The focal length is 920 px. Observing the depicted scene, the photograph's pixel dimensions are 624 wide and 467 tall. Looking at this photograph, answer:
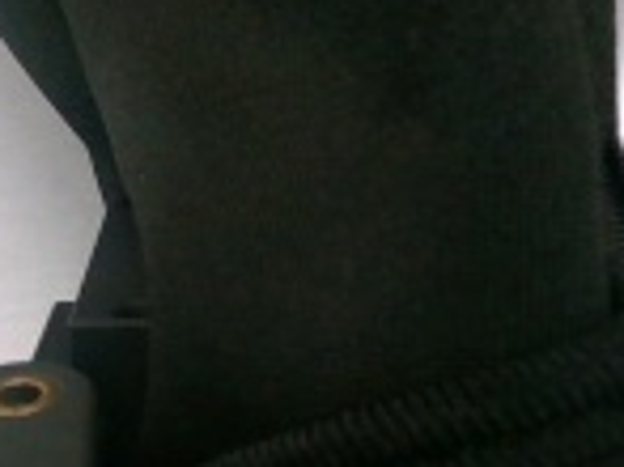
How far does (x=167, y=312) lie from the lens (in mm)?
76

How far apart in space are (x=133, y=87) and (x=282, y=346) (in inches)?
0.97

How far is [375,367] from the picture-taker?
0.223 ft

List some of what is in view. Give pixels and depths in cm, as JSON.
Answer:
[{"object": "black glove", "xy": [362, 154], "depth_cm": 6.9}]

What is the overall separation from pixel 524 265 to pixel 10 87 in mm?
107

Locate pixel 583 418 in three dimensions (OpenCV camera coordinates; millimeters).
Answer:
(19, 13, 64)

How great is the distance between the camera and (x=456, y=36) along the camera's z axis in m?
0.068

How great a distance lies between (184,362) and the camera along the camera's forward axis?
2.97 inches

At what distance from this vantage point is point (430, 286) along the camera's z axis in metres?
0.068

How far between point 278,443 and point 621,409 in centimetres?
2.4

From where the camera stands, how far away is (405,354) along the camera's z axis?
0.222 feet

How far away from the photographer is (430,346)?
0.067 metres

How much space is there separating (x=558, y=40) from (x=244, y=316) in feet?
0.103

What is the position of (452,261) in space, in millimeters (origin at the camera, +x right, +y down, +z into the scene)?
(10, 2, 68)

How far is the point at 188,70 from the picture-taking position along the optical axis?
0.073 m
